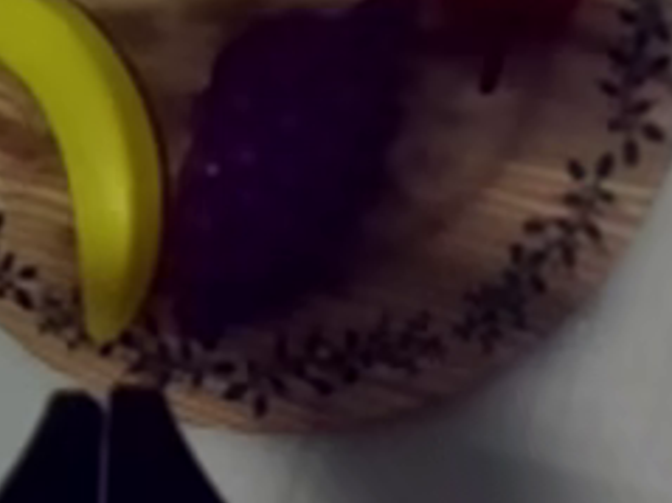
**Question:** dist the banana seen at (63, 133) to point (327, 310)?
A) 16 cm B) 11 cm
**Answer:** B)

**Question:** Depth of point (462, 304) from the viewer?
A) 36 cm B) 25 cm C) 53 cm D) 17 cm
**Answer:** A)

**Question:** Looking at this photo, what's the depth of the banana seen at (63, 133)?
A) 68 cm B) 35 cm
**Answer:** B)

